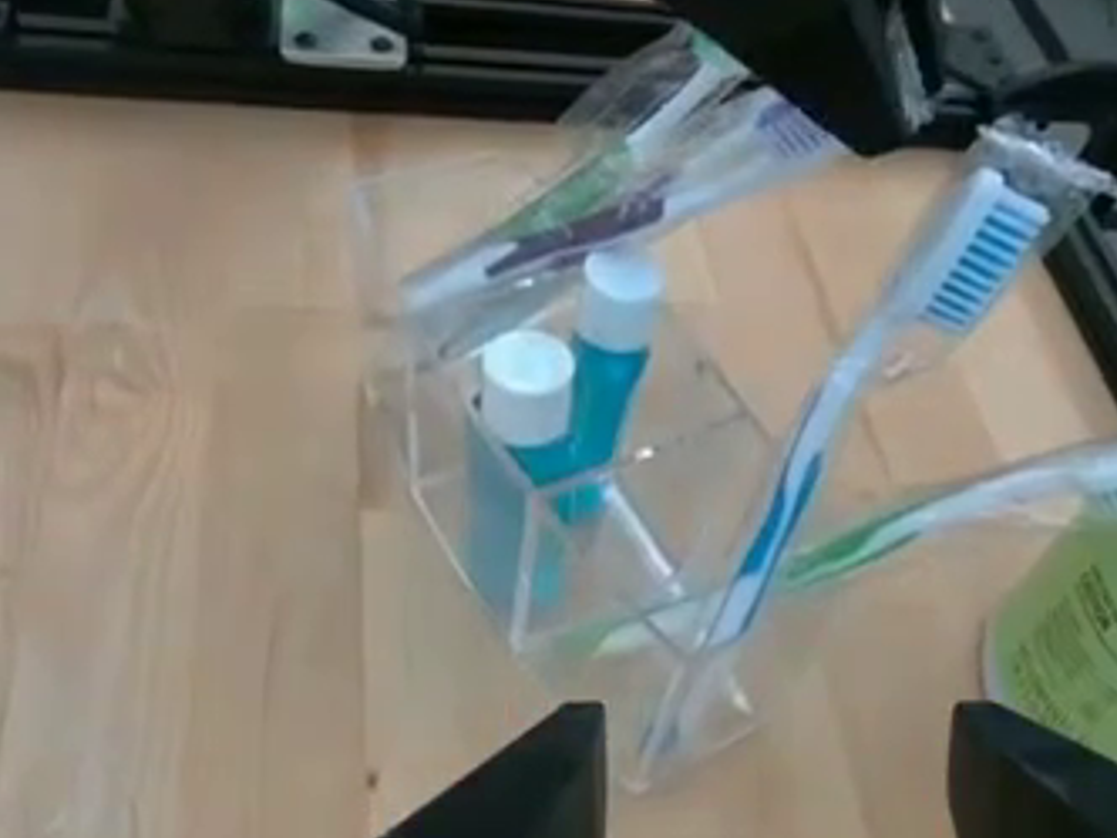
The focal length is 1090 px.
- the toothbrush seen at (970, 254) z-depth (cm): 19
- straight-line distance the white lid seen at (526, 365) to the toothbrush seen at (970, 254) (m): 0.12
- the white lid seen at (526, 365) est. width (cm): 2
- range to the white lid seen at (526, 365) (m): 0.27
